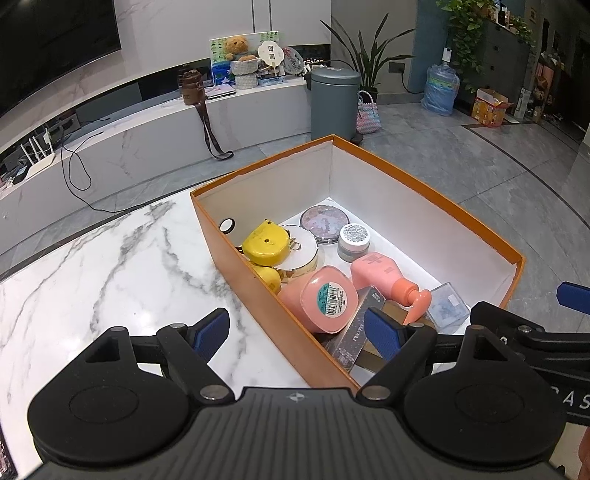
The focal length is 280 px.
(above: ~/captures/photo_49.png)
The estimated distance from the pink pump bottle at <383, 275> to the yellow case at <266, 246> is 13.6 cm.
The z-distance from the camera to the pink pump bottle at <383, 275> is 28.1 cm.
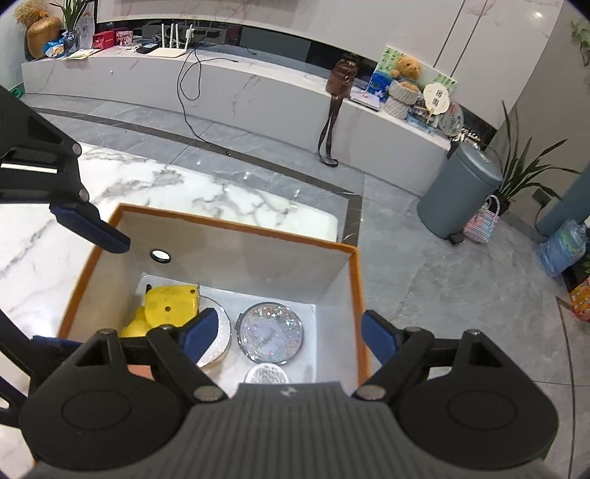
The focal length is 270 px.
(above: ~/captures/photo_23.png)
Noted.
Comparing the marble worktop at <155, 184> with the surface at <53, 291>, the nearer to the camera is the surface at <53, 291>.
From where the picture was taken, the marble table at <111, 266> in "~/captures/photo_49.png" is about 36.3 cm away.
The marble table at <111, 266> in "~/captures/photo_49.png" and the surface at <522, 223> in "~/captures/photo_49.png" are 153.8 cm apart.
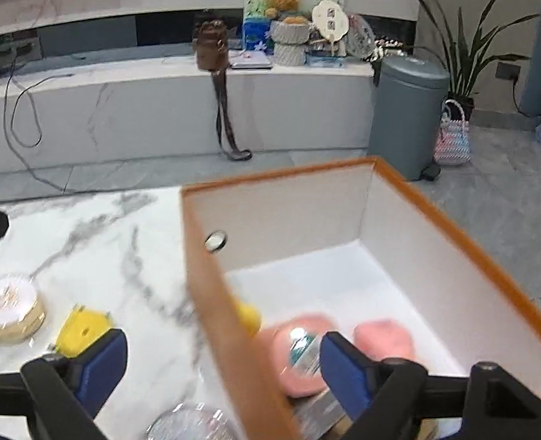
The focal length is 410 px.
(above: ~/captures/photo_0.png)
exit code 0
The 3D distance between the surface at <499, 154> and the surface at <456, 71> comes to 44.4 cm.
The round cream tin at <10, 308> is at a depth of 35.1 cm.
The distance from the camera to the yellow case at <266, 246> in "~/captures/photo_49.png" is 31.9 cm.
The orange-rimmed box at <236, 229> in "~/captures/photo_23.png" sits 22.7 cm from the camera.
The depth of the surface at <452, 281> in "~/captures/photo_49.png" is 31.0 cm.
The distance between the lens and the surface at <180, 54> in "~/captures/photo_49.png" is 109.4 cm.
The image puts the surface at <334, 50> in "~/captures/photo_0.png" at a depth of 152.0 cm.
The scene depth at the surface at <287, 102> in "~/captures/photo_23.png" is 112.5 cm.
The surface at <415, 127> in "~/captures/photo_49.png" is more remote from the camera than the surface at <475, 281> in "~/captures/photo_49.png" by 135.3 cm.
